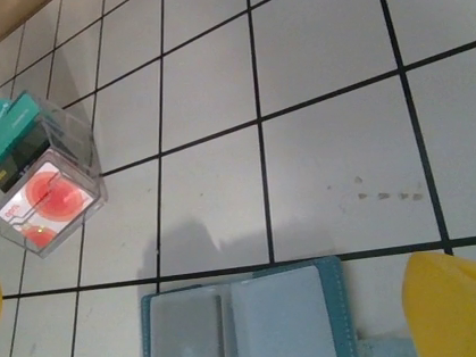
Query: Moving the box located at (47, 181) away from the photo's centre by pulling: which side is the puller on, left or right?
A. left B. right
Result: A
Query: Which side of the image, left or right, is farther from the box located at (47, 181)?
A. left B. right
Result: B
